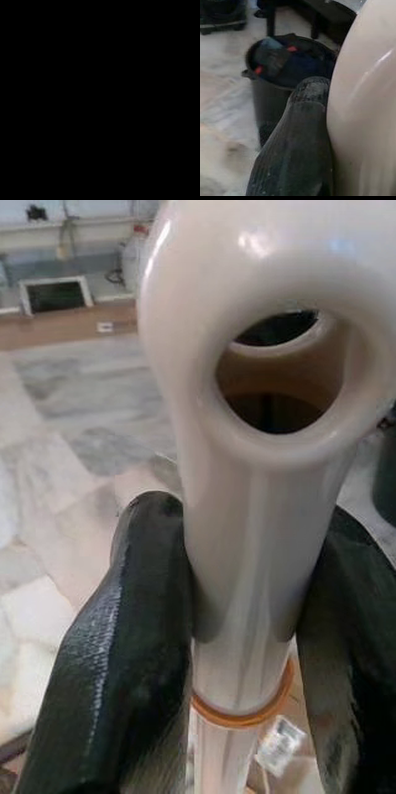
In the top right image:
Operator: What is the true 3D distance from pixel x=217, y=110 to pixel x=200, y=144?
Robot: Measured point to point, pixel x=217, y=110 and pixel x=200, y=144 are 160 mm apart.
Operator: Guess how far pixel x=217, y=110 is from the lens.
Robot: Pixel x=217, y=110 sits 1103 mm from the camera.
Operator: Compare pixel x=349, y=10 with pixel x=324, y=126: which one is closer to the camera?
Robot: Checking pixel x=349, y=10 against pixel x=324, y=126, the one with less depth is pixel x=324, y=126.
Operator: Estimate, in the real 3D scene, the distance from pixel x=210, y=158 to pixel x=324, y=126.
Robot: Pixel x=210, y=158 and pixel x=324, y=126 are 945 mm apart.
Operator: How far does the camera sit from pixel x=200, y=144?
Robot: The distance from the camera to pixel x=200, y=144 is 985 mm.
